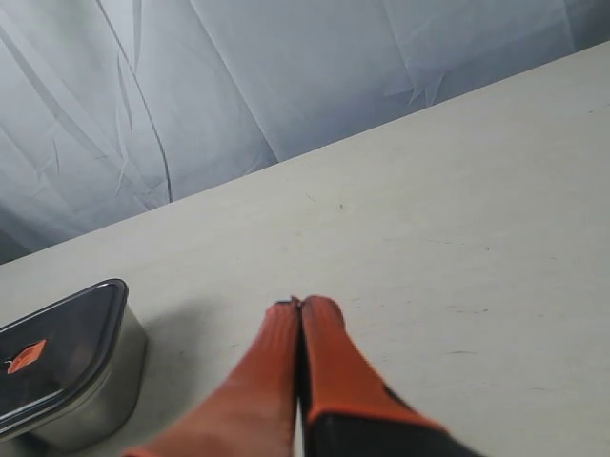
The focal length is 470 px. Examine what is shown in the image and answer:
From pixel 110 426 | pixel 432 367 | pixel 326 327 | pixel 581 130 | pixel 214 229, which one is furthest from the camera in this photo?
pixel 214 229

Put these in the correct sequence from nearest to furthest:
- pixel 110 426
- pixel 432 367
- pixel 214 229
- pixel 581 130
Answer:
pixel 432 367
pixel 110 426
pixel 581 130
pixel 214 229

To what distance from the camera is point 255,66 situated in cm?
73.3

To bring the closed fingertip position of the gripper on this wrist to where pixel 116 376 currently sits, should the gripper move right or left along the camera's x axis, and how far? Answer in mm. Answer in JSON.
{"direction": "left", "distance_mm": 155}

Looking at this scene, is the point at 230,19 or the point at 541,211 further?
the point at 230,19

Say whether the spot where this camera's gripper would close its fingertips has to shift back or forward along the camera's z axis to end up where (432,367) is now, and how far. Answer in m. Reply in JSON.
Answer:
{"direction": "forward", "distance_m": 0.202}

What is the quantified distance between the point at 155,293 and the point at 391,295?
29.2cm

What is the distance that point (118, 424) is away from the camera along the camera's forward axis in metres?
0.397

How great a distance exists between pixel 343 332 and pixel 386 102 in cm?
68.6

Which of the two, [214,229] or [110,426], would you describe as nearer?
[110,426]

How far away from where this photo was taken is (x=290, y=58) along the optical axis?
0.722m

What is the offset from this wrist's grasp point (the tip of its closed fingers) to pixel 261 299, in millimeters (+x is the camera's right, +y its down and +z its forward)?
(-40, 57, 339)

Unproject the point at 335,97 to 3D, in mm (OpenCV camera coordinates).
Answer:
(52, -177, 748)

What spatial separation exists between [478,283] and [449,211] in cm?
10.5

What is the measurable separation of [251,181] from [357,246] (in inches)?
11.23

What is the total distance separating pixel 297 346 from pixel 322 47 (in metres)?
0.671

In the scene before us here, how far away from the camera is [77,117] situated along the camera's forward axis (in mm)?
805

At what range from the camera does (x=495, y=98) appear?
606 millimetres

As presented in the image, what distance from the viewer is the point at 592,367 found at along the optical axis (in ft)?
0.914

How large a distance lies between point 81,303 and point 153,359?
88 millimetres

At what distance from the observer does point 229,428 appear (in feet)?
0.214

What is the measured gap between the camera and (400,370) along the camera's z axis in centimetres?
33.0

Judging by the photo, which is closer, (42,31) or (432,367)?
(432,367)

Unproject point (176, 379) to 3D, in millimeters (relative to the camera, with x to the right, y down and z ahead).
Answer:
(-111, 150, 415)

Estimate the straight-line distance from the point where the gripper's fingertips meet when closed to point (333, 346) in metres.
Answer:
0.030

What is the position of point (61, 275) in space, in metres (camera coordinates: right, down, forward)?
(-0.360, 0.100, 0.703)

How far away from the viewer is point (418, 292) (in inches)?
15.11
